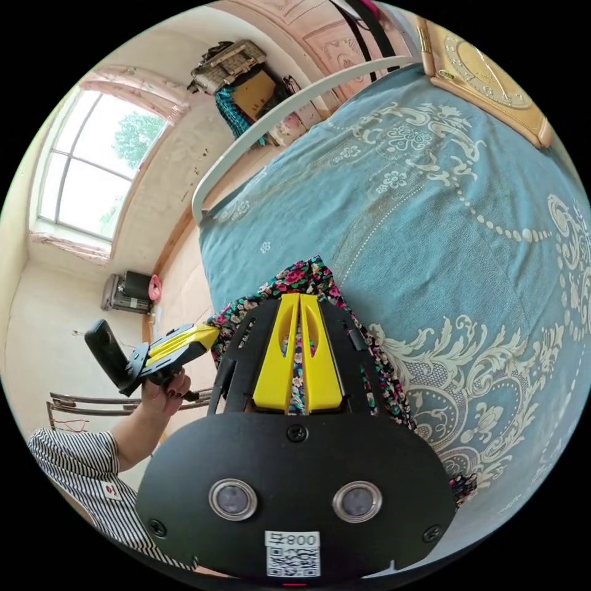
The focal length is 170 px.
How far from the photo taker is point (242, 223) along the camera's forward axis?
437 millimetres

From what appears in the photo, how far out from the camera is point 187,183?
85.80 inches

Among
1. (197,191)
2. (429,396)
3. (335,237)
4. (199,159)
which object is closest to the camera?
(429,396)

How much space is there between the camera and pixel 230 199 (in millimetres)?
499

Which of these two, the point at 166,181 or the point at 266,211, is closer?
the point at 266,211

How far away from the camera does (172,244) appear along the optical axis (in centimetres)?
298.7

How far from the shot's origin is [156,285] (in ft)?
9.834

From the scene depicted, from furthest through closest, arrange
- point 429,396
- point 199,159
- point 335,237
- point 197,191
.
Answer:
point 199,159 → point 197,191 → point 335,237 → point 429,396

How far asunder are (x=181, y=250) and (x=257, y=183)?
9.954ft

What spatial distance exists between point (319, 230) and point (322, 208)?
0.169ft

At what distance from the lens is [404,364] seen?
203 millimetres

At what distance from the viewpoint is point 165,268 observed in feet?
10.080

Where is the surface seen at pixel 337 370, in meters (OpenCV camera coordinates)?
(0.017, 0.030, 0.071)

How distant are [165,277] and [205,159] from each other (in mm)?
2420

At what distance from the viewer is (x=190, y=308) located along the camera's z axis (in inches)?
80.70

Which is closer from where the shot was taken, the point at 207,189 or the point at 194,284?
the point at 207,189

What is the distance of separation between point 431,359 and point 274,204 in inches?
17.43

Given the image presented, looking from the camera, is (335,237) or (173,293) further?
(173,293)

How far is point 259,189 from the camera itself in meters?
0.432

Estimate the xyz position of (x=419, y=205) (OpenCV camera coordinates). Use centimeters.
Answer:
(19.9, -15.5, 21.5)

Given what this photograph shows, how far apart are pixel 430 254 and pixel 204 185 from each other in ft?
2.004

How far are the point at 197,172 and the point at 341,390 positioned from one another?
342.6 centimetres

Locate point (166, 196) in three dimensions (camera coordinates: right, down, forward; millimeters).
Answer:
(-2270, -1816, 2163)
